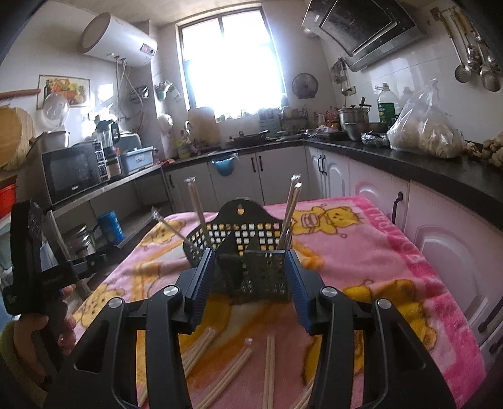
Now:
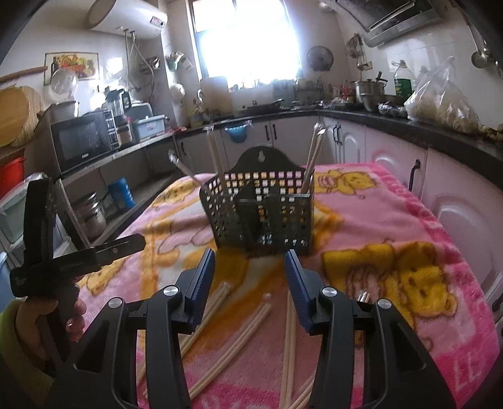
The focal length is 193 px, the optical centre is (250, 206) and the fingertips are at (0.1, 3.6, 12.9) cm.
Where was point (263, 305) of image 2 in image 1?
[245, 349]
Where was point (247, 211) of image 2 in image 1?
[228, 264]
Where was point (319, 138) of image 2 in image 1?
[296, 191]
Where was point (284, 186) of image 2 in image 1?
[263, 237]
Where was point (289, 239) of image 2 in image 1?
[268, 288]
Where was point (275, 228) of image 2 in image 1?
[255, 278]
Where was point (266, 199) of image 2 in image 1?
[245, 254]
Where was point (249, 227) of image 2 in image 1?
[231, 278]
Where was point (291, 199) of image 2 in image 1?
[269, 255]
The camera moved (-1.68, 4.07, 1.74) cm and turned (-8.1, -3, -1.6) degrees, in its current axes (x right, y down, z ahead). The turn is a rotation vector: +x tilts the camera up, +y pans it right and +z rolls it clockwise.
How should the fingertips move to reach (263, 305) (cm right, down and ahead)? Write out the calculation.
Same point in image 1: (245, 349)
Lens distortion: too large to triangulate
Depth by eye ≈ 22.4 cm
Right of the camera ≈ 1.7 cm
Down from the camera ≈ 12.7 cm
From the fingertips = (right, down, depth) − fingertips = (1.7, 12.7, 22.4) − (0.1, 3.6, 12.9) = (1.6, 9.1, 9.5) cm
Would the fingertips close on that exact spot? no
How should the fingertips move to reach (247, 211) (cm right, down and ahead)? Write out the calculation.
Same point in image 1: (228, 264)
Lens distortion: too large to triangulate
Depth by eye ≈ 29.1 cm
Right of the camera = (x − centre x) × depth ÷ focal length = (247 − 250) × 29.1 ÷ 193 = -0.5 cm
Down from the camera = (y − centre y) × depth ÷ focal length = (211 − 206) × 29.1 ÷ 193 = 0.8 cm
From the fingertips = (right, down, depth) − fingertips = (-0.5, 0.8, 29.1) − (0.1, 3.6, 12.9) = (-0.6, -2.8, 16.2) cm
Would the fingertips close on that exact spot? no
